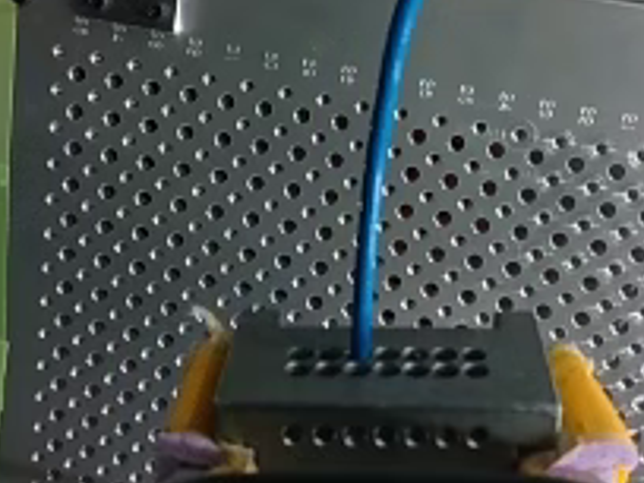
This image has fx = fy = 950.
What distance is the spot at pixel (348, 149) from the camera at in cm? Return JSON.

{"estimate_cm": 48.4}

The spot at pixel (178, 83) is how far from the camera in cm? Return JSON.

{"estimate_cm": 49.1}

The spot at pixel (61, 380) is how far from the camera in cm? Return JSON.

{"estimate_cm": 56.0}

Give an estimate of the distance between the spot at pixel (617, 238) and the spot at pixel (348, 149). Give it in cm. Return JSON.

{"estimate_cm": 14.3}

